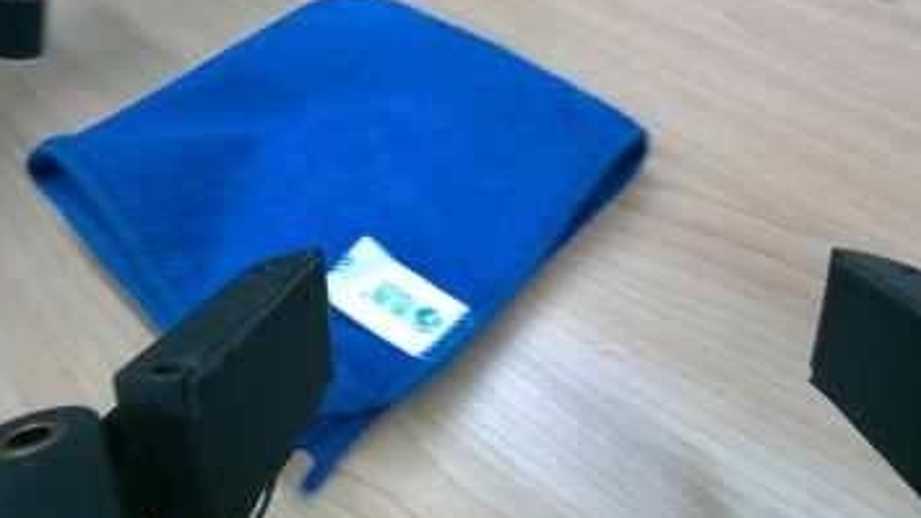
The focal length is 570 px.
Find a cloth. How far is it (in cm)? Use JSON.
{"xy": [339, 147], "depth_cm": 20.0}
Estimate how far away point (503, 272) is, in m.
0.16
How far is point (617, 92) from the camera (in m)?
0.23
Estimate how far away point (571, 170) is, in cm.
17.4
